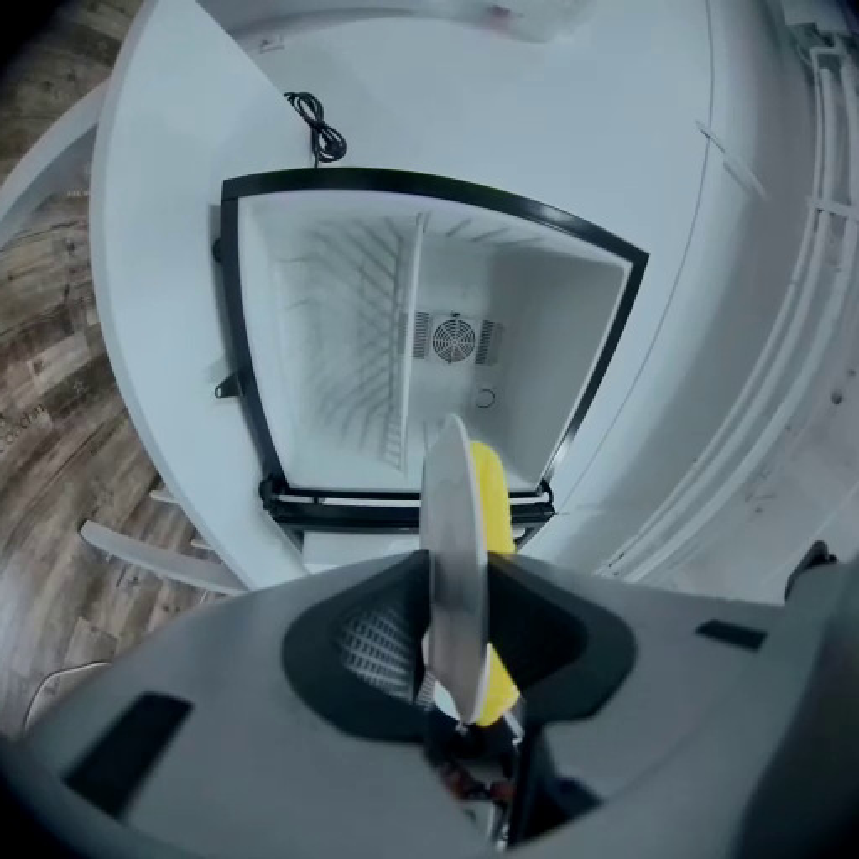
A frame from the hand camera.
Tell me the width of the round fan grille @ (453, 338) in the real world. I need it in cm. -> 8.1 centimetres
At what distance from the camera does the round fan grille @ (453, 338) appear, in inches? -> 17.8 inches
